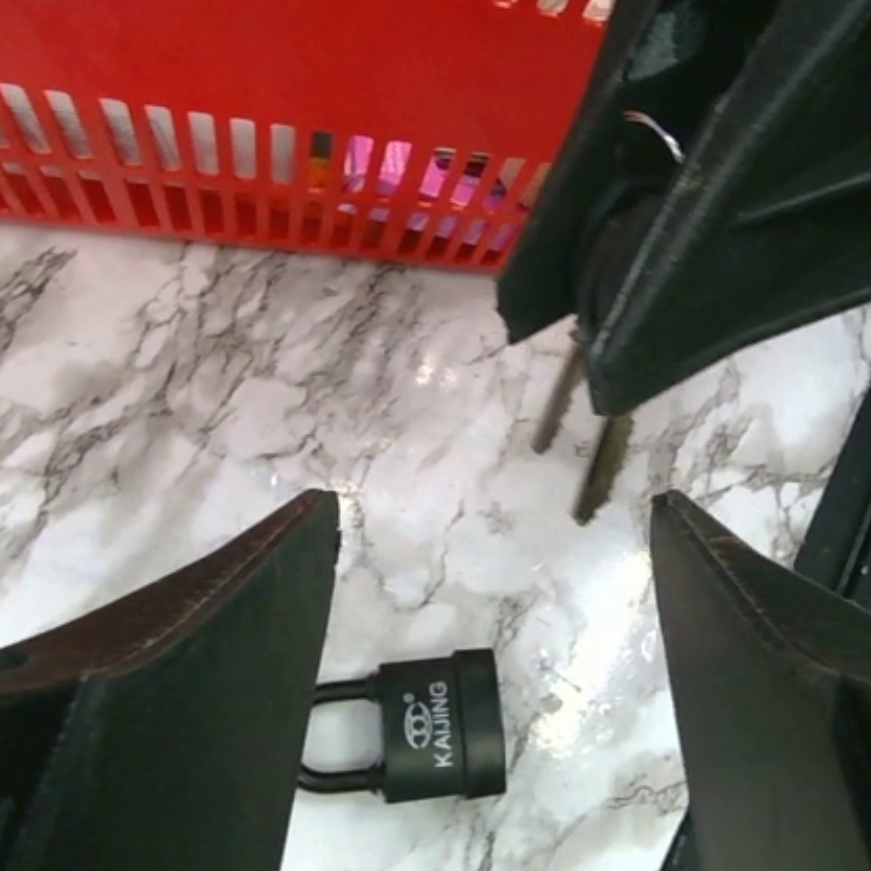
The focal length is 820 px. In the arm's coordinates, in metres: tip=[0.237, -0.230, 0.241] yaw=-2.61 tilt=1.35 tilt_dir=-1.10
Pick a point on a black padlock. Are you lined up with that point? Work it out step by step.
Black padlock: pixel (441, 711)
Where the gripper would land, going straight down: (375, 679)
Error right in the image ≈ 0.027 m
Error up in the image ≈ -0.012 m
Image right, in the arm's axes = (cos(yaw), sin(yaw)) = (cos(-2.61), sin(-2.61)) = (-0.862, -0.507)
Image up, in the arm's axes = (-sin(yaw), cos(yaw)) = (0.507, -0.862)
Move = error right × image right + error up × image up = 0.027 × (-0.862, -0.507) + (-0.012) × (0.507, -0.862) = (-0.029, -0.003) m
Goal = tip + move = (0.237, -0.230) + (-0.029, -0.003) = (0.208, -0.233) m
Length of the move = √((-0.029)² + (-0.003)²) = 0.029 m
Lined up (within 0.02 m)? 0.029 ≥ 0.02, so no
